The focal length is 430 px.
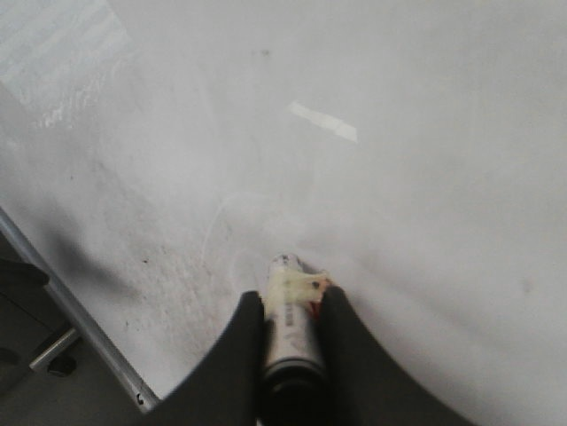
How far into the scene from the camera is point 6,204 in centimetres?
45.2

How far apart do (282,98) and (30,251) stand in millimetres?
327

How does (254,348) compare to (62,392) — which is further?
(62,392)

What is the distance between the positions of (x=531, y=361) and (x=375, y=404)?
0.14m

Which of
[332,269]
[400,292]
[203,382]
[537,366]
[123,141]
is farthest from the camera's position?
[123,141]

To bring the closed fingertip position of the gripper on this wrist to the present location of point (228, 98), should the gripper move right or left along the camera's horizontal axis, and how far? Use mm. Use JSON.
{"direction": "left", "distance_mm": 35}

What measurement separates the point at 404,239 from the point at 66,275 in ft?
1.03

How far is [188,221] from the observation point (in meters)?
0.28

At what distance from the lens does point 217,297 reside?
0.896 ft

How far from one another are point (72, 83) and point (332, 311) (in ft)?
1.11

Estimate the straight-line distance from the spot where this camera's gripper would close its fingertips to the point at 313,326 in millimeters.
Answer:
27

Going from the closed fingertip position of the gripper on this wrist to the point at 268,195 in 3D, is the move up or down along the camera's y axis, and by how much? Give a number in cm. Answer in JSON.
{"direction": "up", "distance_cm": 3.6}

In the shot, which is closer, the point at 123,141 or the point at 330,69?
the point at 330,69

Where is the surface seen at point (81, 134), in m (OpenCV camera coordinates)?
(-0.166, -0.056, 0.352)

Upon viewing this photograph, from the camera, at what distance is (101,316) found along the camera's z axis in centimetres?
35.5

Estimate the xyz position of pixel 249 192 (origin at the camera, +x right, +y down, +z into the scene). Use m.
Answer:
(-0.022, -0.007, 0.251)

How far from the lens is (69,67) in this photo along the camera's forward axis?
35.4 cm

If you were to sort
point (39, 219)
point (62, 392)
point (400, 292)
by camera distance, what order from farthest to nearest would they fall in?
point (62, 392)
point (39, 219)
point (400, 292)

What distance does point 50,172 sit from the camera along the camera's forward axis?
0.39 meters

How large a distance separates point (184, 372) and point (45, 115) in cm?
25.4

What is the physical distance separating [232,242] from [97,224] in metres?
0.15

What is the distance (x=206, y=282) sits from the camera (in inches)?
10.90

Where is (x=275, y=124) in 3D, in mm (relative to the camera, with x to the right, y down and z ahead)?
(-6, -43, 235)

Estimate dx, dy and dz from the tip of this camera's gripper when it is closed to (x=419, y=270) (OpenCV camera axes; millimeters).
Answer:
(60, -2, 81)

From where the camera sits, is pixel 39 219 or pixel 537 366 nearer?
pixel 537 366

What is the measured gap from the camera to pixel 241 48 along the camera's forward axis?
0.24m

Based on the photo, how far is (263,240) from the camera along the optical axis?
24.9 centimetres
